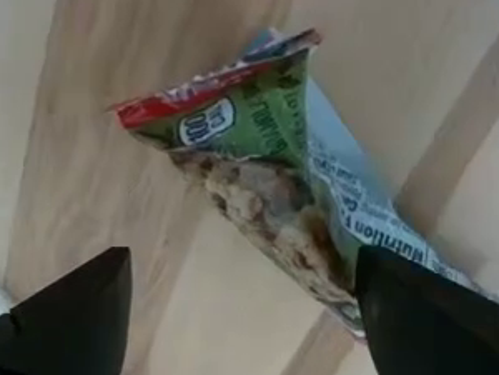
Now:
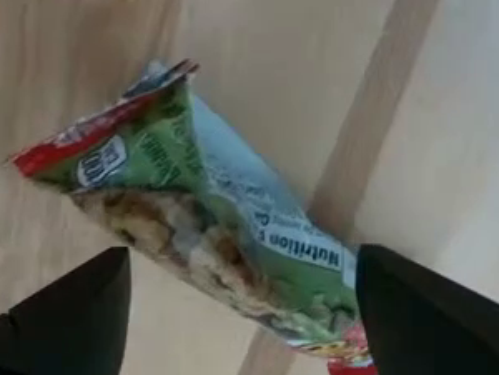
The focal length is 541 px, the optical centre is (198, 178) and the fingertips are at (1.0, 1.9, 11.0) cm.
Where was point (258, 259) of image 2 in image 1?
[344, 244]
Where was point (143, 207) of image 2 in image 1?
[241, 175]
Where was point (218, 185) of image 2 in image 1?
[315, 164]
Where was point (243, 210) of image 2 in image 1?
[334, 193]
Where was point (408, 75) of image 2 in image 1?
out of view
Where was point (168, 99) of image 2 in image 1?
[284, 69]
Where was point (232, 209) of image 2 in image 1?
[325, 190]
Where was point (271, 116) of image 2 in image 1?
[374, 102]
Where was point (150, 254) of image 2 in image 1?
[239, 224]
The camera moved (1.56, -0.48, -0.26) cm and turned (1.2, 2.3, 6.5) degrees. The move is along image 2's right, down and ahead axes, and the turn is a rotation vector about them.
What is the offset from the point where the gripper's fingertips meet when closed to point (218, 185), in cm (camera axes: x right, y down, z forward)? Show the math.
In image 1: (315, 164)
Lens distortion: small
Without the rotation = (315, 164) rotated by (-1.2, -2.3, -6.5) degrees = (291, 164)
Shift in x = 291 - 218 = 73 px
Pixels from centre = 291 - 198 = 93 px
Depth = (focal length × move right - pixels from centre × move ahead) / shift = (541 × 1.56 - 93 × (-0.26)) / 73 = (843.96 - (-24.18)) / 73 = 868.14 / 73 = 11.9 cm
Right of the camera = (x - centre x) × depth / focal length = (218 - 198) × 11.9 / 541 = 0.4 cm
Down from the camera = (y - centre y) × depth / focal length = (185 - 178) × 11.9 / 541 = 0.2 cm
From the fingertips = (right, down, depth) - fingertips = (0.4, 0.2, 11.9) - (1.0, 1.9, 11.0) = (-0.6, -1.7, 0.9) cm
If I closed now, would that point be between the fingertips? maybe
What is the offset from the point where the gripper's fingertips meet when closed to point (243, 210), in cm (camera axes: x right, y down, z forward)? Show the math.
In image 1: (334, 193)
Lens distortion: small
Without the rotation = (334, 193) rotated by (-1.2, -2.3, -6.5) degrees = (313, 190)
Shift in x = 313 - 243 = 70 px
Pixels from centre = 313 - 198 = 115 px
Depth = (focal length × move right - pixels from centre × move ahead) / shift = (541 × 1.56 - 115 × (-0.26)) / 70 = (843.96 - (-29.9)) / 70 = 873.86 / 70 = 12.5 cm
Right of the camera = (x - centre x) × depth / focal length = (243 - 198) × 12.5 / 541 = 1.0 cm
Down from the camera = (y - centre y) × depth / focal length = (210 - 178) × 12.5 / 541 = 0.7 cm
From the fingertips = (right, down, depth) - fingertips = (1.0, 0.7, 12.5) - (1.0, 1.9, 11.0) = (0.0, -1.2, 1.5) cm
If I closed now, would that point be between the fingertips? no
